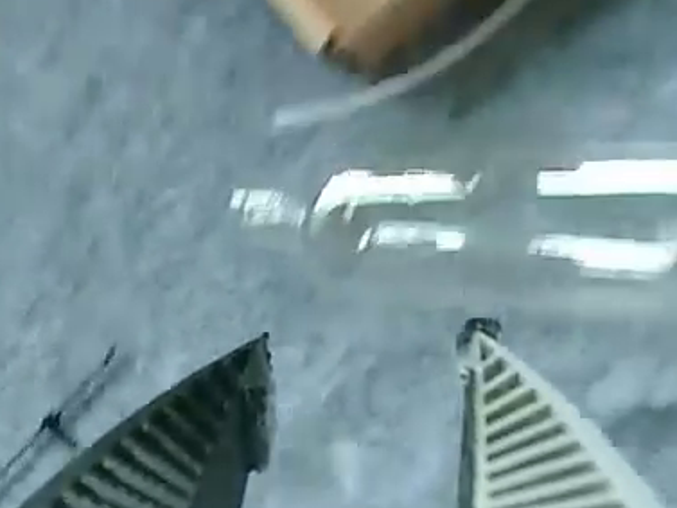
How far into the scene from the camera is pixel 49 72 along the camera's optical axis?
0.245 meters

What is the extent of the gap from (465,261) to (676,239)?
5.1 centimetres

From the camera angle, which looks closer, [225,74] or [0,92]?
[225,74]

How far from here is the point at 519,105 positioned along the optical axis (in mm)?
208

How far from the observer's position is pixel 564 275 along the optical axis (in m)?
0.211

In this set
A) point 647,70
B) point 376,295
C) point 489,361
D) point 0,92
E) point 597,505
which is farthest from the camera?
point 0,92

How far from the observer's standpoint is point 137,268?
0.804ft

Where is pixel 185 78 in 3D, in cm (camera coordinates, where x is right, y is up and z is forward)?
(-4.4, 5.1, 23.2)

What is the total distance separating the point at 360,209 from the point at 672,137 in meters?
0.079

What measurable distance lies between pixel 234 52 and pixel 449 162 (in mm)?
68

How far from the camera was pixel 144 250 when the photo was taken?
9.58 inches

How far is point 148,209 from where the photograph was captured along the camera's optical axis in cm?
24.2

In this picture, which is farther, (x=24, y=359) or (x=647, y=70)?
(x=24, y=359)

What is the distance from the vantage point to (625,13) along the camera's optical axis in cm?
19.9

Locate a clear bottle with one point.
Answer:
(509, 234)

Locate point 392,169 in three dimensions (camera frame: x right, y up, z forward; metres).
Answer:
(0.014, 0.023, 0.219)

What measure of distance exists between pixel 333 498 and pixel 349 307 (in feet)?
0.184

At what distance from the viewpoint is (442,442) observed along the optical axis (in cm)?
22.5
